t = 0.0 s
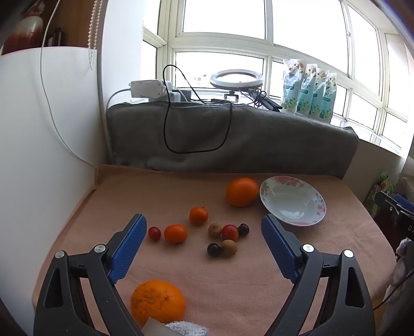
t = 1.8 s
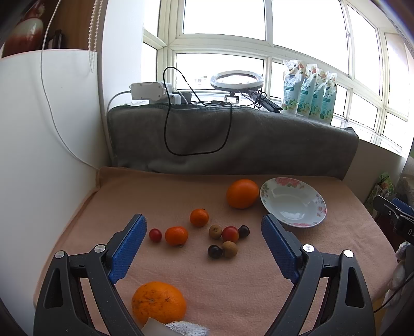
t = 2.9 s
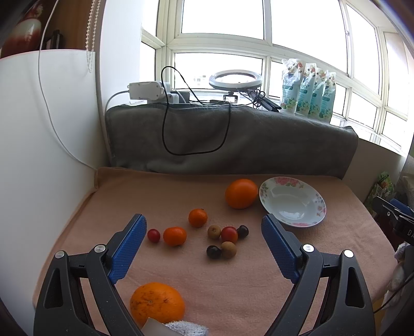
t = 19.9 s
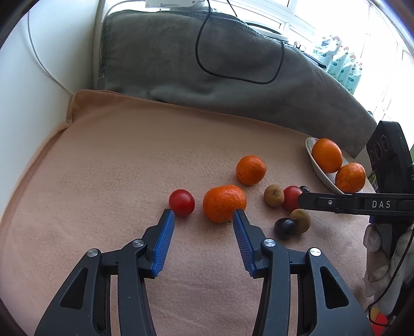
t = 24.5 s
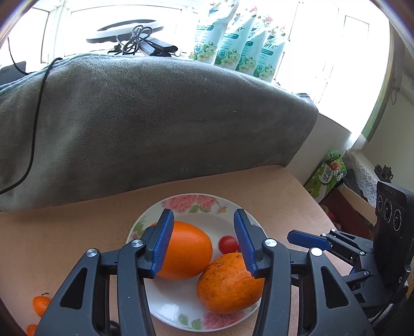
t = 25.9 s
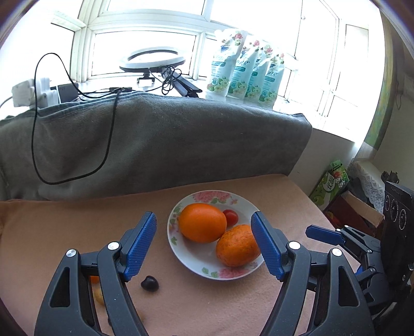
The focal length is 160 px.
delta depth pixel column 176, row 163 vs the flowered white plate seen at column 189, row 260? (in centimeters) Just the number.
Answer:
8.1
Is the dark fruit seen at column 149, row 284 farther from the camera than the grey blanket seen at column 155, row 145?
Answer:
No
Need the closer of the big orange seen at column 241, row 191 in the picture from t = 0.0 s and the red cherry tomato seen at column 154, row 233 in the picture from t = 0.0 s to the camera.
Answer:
red cherry tomato
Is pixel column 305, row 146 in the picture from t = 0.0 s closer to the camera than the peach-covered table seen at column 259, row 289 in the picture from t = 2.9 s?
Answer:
No
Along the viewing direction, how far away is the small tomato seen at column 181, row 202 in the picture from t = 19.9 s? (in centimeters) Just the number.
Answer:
13.6
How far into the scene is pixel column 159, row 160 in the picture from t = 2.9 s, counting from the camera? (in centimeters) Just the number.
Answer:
42.9
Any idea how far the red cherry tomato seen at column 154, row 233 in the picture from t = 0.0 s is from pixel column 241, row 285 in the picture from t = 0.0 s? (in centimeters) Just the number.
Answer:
17.3
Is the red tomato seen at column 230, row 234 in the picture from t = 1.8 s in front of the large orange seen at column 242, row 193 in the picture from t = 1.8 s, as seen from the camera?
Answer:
Yes
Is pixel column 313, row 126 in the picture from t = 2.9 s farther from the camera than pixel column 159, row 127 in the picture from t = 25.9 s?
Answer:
Yes
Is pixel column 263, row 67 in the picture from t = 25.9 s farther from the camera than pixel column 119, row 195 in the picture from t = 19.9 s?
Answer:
Yes
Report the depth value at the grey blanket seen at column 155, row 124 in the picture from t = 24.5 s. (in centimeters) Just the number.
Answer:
15.8
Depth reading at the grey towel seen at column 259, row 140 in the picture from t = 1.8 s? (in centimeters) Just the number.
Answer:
37.4
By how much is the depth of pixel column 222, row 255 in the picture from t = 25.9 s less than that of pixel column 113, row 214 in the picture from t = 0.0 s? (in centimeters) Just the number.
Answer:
10.8
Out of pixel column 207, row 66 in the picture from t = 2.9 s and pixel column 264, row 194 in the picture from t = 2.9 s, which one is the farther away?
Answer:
pixel column 207, row 66 in the picture from t = 2.9 s
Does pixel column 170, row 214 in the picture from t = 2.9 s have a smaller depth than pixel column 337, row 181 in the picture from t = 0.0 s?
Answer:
Yes
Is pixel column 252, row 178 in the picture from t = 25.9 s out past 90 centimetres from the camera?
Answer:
No
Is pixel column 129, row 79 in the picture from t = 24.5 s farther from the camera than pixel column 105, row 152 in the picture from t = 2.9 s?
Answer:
No
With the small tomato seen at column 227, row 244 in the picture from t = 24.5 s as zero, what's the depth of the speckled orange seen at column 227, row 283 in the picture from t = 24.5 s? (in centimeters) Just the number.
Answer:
-7.7
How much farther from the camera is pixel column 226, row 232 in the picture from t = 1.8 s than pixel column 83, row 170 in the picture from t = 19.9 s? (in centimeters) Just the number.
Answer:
12.2
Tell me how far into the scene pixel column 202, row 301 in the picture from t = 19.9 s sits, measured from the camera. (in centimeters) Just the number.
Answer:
9.1
